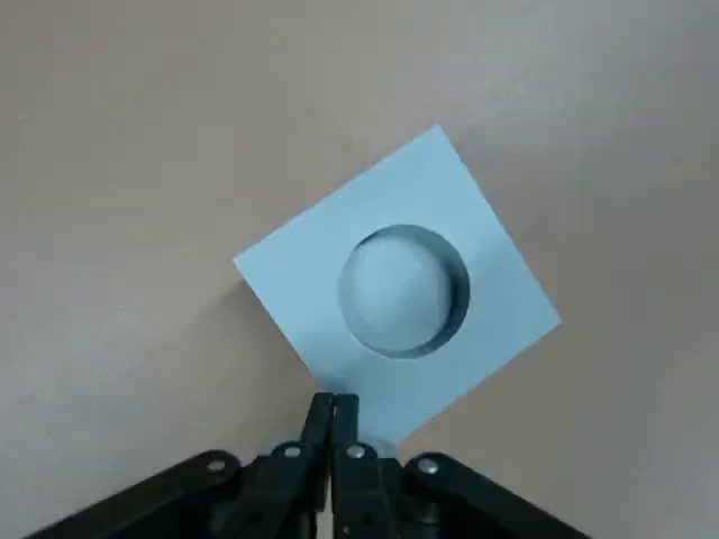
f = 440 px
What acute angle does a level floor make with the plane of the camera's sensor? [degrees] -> 6
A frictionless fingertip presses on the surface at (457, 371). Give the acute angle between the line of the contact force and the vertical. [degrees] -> 1
